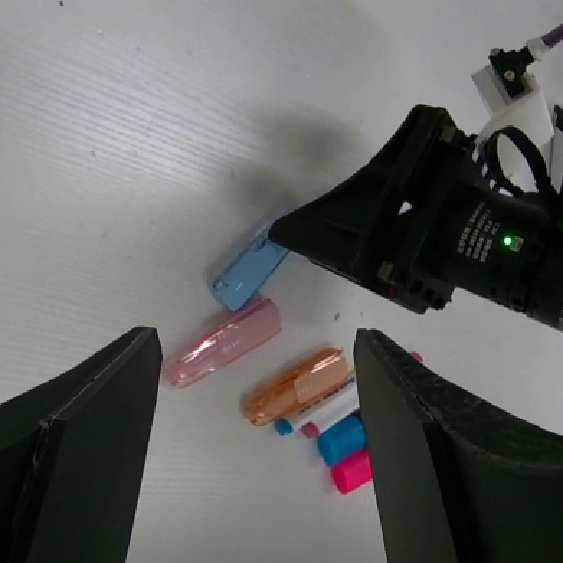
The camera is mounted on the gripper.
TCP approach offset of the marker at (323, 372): 12 cm.
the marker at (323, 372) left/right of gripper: Right.
